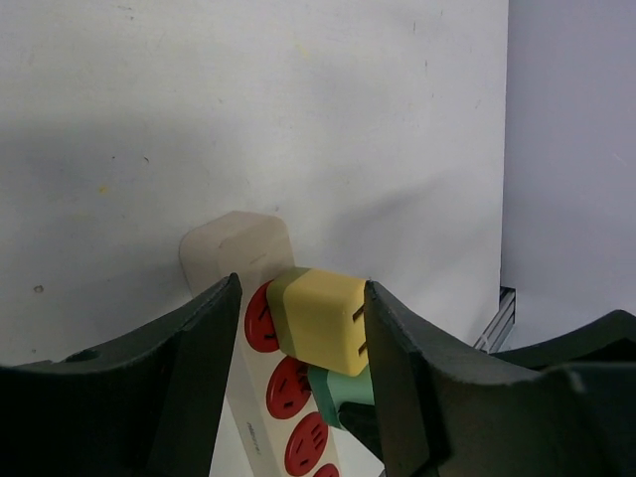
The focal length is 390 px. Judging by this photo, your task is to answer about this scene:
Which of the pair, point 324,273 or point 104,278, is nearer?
point 104,278

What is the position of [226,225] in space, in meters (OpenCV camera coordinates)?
(-0.043, -0.008, 0.184)

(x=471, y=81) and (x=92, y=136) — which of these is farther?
(x=471, y=81)

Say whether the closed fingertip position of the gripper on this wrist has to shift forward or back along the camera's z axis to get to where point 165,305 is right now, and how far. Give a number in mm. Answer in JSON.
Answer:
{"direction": "forward", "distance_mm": 30}

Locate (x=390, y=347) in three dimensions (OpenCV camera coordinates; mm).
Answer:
(19, 27, 98)

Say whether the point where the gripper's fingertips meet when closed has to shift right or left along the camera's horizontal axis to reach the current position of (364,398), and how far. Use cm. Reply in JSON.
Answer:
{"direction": "right", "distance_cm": 2.8}

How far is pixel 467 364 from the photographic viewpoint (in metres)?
0.07

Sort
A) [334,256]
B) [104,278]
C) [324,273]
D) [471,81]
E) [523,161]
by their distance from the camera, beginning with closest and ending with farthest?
[104,278] → [324,273] → [334,256] → [471,81] → [523,161]

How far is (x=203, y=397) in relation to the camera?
10.4cm

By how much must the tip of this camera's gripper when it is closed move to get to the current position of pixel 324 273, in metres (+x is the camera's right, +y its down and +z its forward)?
(0.010, -0.002, 0.032)

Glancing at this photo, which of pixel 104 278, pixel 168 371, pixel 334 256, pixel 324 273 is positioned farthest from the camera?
pixel 334 256

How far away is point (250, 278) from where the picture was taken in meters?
0.18

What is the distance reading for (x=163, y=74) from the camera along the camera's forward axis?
167 mm

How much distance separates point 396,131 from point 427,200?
0.300 feet

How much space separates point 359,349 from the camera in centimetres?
17.1

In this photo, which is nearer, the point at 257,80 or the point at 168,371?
the point at 168,371

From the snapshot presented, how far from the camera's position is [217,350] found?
116 millimetres

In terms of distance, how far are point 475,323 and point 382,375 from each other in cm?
50.4

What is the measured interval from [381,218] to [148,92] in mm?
205

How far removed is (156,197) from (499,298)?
662mm

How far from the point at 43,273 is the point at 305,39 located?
0.608 feet

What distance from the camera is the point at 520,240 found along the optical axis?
67.8 cm

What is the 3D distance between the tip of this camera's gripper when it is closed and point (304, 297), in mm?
21

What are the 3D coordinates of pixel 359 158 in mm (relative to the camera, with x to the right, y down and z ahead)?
(32, -61, 287)

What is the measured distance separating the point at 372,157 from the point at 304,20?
4.33 inches

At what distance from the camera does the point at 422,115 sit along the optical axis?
35.8 centimetres

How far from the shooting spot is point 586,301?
64.1 centimetres
